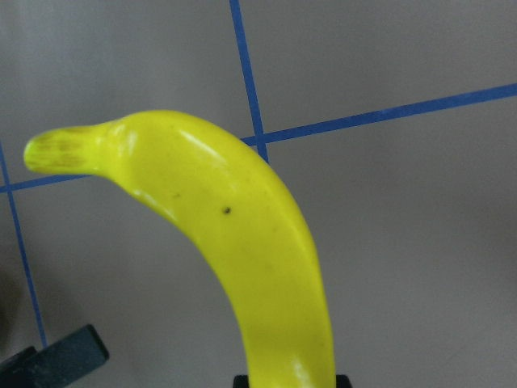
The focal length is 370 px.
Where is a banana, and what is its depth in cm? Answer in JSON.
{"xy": [174, 161], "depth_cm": 10.7}
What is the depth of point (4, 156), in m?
0.537
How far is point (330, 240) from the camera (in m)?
0.380
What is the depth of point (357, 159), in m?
0.358
